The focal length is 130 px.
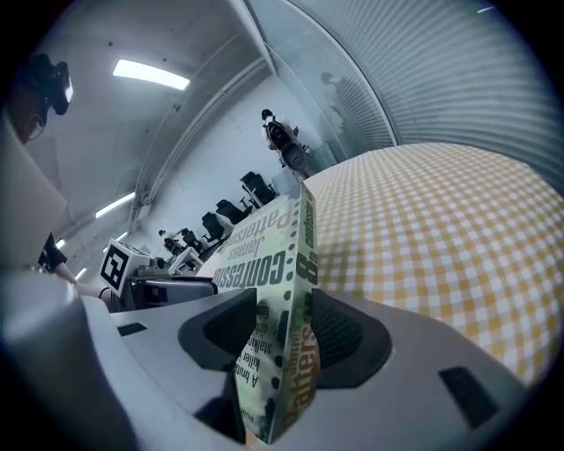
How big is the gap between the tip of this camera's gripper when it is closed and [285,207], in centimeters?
8.0

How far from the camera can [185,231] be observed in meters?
3.73

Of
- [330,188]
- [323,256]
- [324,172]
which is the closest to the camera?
[323,256]

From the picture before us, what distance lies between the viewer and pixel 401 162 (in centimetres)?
24.9

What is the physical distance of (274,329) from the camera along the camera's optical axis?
0.08 metres

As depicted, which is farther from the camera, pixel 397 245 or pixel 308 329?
pixel 397 245

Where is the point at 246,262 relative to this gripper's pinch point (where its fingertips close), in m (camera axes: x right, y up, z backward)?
(-0.032, 0.015, -0.028)

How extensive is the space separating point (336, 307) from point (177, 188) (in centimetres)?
471.1

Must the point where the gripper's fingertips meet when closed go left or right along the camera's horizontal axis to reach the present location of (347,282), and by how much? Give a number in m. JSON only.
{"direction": "right", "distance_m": 0.079}

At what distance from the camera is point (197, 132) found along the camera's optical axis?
100.19 inches

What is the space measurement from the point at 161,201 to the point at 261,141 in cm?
397.3

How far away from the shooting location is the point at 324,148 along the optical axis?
209.3 cm

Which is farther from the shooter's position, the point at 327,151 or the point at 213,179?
the point at 213,179

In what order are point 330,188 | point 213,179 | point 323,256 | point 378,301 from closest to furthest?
point 378,301 → point 323,256 → point 330,188 → point 213,179

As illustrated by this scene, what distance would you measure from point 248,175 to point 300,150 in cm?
154.4

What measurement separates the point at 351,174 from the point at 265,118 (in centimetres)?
220.5

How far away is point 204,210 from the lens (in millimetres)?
3548

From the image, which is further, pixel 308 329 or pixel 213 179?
pixel 213 179

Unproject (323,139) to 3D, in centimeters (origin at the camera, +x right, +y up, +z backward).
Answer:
(72.4, 154.6, -209.8)

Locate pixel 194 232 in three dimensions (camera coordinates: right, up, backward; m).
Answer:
(-2.966, -0.246, -3.955)

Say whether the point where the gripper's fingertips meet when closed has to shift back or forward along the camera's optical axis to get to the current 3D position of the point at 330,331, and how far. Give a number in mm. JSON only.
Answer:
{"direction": "back", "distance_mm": 42}

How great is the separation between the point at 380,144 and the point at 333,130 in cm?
93.5

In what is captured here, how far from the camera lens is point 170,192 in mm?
3408

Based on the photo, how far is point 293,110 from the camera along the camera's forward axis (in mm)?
2102

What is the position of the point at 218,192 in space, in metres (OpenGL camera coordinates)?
(-1.729, 0.878, -3.268)

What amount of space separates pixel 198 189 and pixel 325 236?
158.40 inches

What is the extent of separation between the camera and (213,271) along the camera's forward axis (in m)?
0.42
